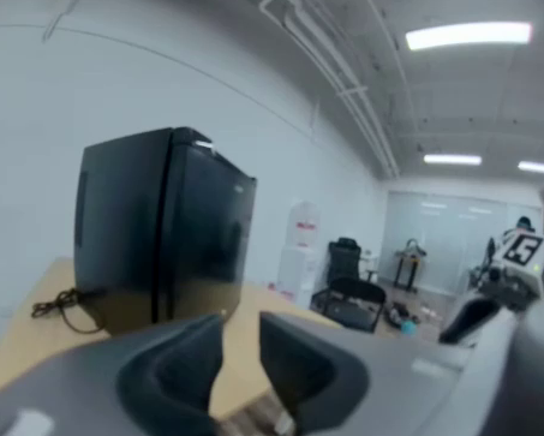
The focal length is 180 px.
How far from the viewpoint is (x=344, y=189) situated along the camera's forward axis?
301.5 cm

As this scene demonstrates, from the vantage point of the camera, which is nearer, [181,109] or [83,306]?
[83,306]

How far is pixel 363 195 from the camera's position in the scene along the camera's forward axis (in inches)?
151.49

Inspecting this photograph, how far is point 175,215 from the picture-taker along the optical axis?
0.817ft

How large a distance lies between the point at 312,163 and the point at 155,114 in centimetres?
180.7

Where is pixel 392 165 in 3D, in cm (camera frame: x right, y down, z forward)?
(288.3, -125.1, 397.8)

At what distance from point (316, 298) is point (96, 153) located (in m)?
2.936

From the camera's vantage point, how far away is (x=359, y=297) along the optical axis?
1275mm

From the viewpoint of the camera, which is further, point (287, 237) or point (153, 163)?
point (287, 237)

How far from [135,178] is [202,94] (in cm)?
122.6

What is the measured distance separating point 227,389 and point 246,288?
557 mm

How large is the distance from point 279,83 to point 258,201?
4.274 feet

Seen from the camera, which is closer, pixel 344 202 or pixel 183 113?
pixel 183 113

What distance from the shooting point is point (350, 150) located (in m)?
3.146

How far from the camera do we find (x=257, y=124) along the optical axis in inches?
60.03

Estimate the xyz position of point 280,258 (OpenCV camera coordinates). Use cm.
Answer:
(9.5, 43.4, 190.9)

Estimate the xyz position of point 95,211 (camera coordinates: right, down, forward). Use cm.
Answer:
(-38.7, -1.7, 28.7)

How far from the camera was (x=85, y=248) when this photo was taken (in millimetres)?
297

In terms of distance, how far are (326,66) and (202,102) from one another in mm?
1412

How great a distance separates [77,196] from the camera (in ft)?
1.013

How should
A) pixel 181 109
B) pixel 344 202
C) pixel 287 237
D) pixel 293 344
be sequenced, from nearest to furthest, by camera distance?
1. pixel 293 344
2. pixel 181 109
3. pixel 287 237
4. pixel 344 202

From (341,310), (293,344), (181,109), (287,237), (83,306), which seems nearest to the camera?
(293,344)

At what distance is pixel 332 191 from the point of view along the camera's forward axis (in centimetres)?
267.3
